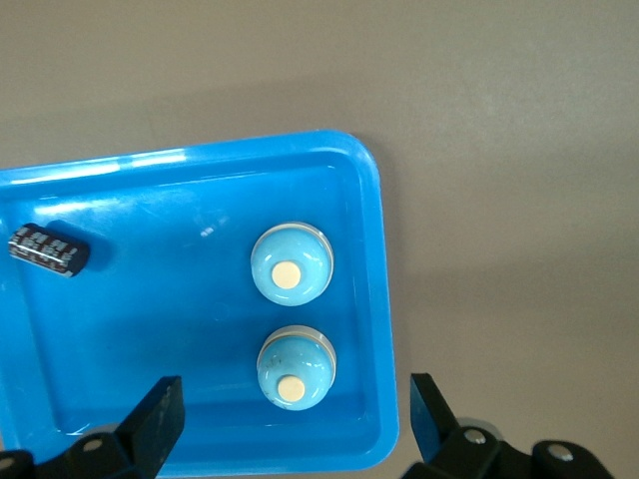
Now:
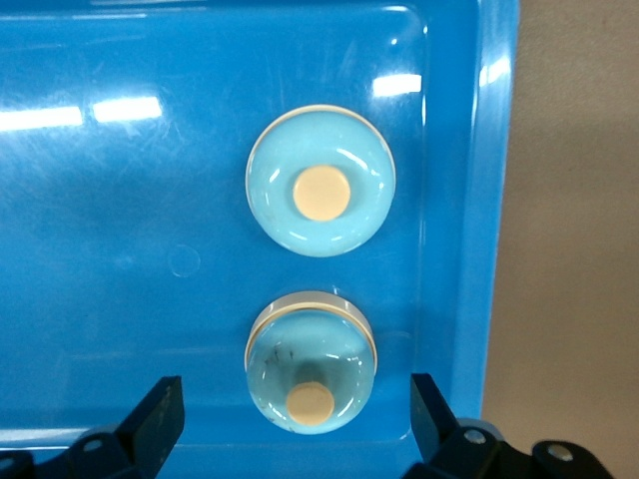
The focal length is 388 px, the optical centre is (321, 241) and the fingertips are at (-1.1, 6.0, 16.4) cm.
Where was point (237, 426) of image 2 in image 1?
[255, 412]
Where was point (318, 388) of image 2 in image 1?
[295, 380]
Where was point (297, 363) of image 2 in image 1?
[283, 366]
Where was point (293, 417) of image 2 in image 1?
[282, 397]
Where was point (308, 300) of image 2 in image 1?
[290, 330]
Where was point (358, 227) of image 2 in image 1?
[309, 289]
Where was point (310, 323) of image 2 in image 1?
[291, 344]
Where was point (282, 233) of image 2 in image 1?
[271, 295]
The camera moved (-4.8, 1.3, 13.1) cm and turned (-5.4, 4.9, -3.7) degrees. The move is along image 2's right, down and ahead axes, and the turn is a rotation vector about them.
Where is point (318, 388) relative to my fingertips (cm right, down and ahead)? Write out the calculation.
Same point in image 1: (295, 380)
Lens distortion: small
With the camera's turn undone = (295, 380) rotated by (5.4, -4.9, 3.7) degrees = (255, 338)
Shift in x = 255 - 318 = -63 px
Pixels from centre = 255 - 321 = -66 px
Depth = (focal length * move right - pixels from centre * move ahead) / shift = (388 * (-4.8) - (-66) * 13.1) / (-63) = (-1862.4 - (-864.6)) / (-63) = -997.8 / (-63) = 15.8 cm
Right of the camera = (x - centre x) * depth / focal length = (318 - 321) * 15.8 / 388 = -0.1 cm
Down from the camera = (y - centre y) * depth / focal length = (388 - 241) * 15.8 / 388 = 6.0 cm
From the fingertips = (right, down, depth) - fingertips = (-0.1, 6.0, 15.8) - (-1.1, 6.0, 16.4) = (1.0, 0.0, -0.6) cm
Between the fingers? yes
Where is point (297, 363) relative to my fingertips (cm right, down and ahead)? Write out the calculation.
Same point in image 1: (283, 366)
Lens distortion: small
With the camera's turn undone = (283, 366) rotated by (5.4, -4.9, 3.7) degrees = (244, 324)
Shift in x = 244 - 297 = -53 px
Pixels from centre = 244 - 321 = -77 px
Depth = (focal length * move right - pixels from centre * move ahead) / shift = (388 * (-4.8) - (-77) * 13.1) / (-53) = (-1862.4 - (-1008.7)) / (-53) = -853.7 / (-53) = 16.1 cm
Right of the camera = (x - centre x) * depth / focal length = (297 - 321) * 16.1 / 388 = -1.0 cm
Down from the camera = (y - centre y) * depth / focal length = (363 - 241) * 16.1 / 388 = 5.1 cm
From the fingertips = (right, down, depth) - fingertips = (-1.0, 5.1, 16.1) - (-1.1, 6.0, 16.4) = (0.1, -0.9, -0.3) cm
Between the fingers? yes
